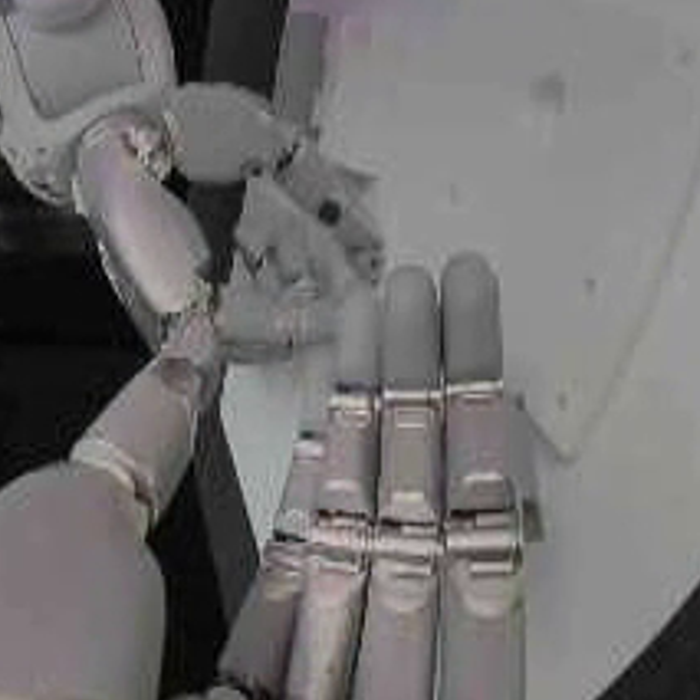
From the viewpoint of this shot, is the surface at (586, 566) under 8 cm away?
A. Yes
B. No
B.
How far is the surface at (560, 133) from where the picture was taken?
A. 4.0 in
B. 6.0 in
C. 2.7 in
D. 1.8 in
B.
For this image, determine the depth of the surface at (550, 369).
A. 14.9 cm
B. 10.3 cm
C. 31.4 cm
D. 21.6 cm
A.
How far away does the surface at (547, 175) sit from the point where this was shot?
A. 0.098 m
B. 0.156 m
B.
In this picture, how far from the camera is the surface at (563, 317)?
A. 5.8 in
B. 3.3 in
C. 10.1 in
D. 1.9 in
A.
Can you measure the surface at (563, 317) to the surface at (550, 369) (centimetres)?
1.4 cm.
